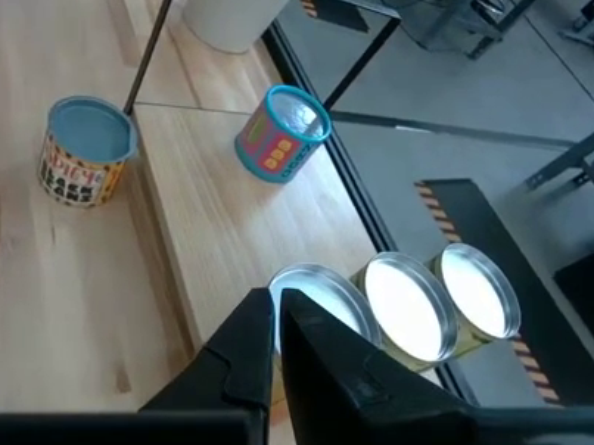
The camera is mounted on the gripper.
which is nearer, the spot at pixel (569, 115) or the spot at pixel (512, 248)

Pretty sure it's the spot at pixel (512, 248).

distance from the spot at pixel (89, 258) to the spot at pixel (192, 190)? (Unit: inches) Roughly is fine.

Estimated: 4 inches.

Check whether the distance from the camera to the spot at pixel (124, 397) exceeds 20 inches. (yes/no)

No.

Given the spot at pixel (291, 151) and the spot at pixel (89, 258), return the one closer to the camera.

It's the spot at pixel (89, 258).

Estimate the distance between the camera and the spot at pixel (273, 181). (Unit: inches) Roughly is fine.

Looks like 17 inches.

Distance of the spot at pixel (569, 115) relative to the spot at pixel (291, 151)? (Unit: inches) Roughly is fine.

Around 163 inches, point to point.

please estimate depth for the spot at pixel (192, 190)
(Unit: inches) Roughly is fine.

15 inches from the camera.

